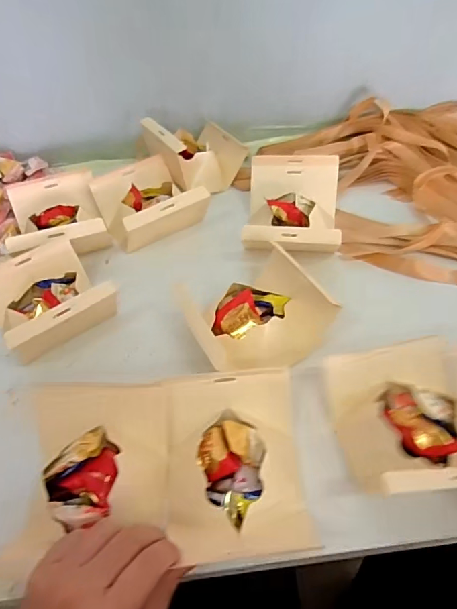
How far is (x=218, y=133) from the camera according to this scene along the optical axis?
77.5 cm

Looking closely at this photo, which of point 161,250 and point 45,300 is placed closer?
point 45,300

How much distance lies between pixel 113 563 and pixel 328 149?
70.6 cm

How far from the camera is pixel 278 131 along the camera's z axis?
834 millimetres

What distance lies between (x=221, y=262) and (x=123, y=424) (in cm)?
28.7

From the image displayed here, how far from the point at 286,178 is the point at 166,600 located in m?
0.55

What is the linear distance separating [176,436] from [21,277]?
0.29 meters

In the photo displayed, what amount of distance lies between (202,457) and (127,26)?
2.188ft

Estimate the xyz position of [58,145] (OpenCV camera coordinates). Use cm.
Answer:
(-29.8, -27.7, 80.2)

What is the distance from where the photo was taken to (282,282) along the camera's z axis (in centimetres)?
55.1

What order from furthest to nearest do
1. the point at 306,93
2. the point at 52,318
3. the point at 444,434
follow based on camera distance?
the point at 306,93 > the point at 52,318 > the point at 444,434

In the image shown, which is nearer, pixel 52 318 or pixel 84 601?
pixel 84 601

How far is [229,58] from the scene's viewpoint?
2.513 ft

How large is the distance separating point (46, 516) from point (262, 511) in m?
0.18

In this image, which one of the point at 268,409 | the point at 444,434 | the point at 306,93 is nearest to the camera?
the point at 444,434

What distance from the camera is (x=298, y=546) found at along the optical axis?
0.38 metres

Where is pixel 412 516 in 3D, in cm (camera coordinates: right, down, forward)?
(16.2, 18.7, 39.4)

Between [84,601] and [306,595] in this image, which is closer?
[84,601]

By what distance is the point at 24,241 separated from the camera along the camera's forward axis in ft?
1.88

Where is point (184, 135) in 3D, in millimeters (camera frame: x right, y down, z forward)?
(-73, -279, 760)

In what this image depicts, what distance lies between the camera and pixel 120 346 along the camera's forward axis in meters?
0.54

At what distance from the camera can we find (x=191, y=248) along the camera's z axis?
66.8 cm

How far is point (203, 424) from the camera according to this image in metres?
0.45
